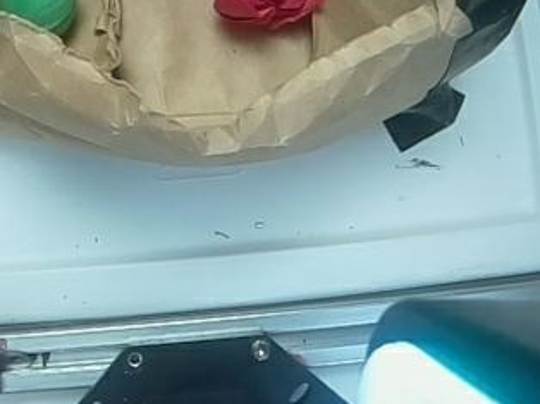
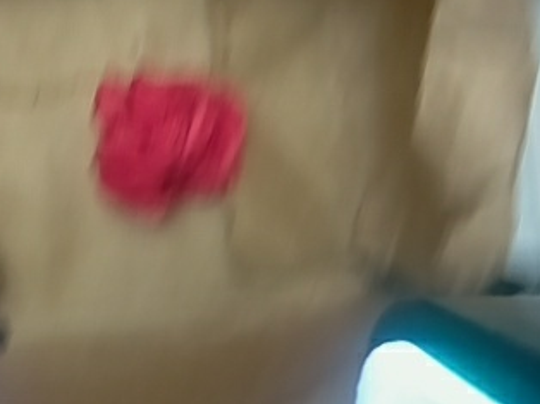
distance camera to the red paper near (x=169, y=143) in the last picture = 20.2 cm
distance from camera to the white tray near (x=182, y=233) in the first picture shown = 28.7 cm
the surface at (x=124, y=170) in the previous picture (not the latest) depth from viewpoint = 28.1 cm
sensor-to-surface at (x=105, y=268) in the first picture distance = 27.8 cm
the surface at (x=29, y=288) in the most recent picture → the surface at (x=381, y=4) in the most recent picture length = 18.5 cm
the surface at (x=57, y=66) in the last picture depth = 22.0 cm
